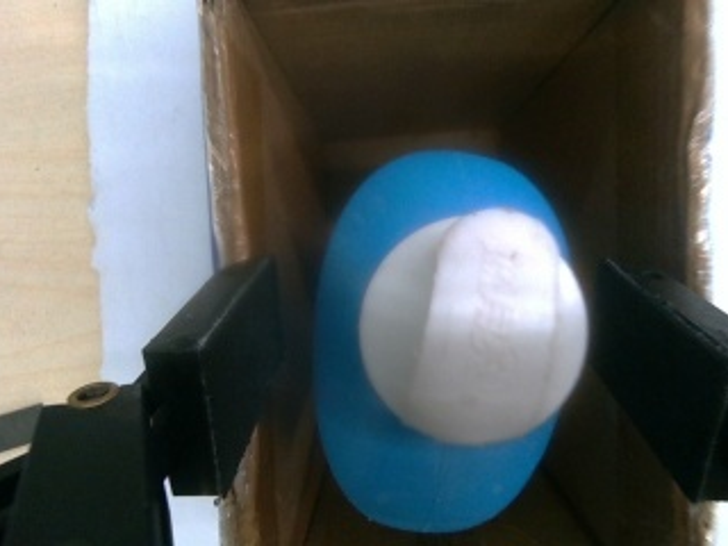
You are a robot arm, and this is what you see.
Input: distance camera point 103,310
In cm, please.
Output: Around 27.7 centimetres.
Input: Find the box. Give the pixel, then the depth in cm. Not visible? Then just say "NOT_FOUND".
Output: 635,137, 11.7 centimetres
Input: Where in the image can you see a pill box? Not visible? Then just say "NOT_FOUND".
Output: NOT_FOUND
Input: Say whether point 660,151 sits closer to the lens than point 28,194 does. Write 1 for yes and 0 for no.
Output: 1
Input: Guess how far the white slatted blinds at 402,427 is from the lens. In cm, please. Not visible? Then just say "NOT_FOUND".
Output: NOT_FOUND
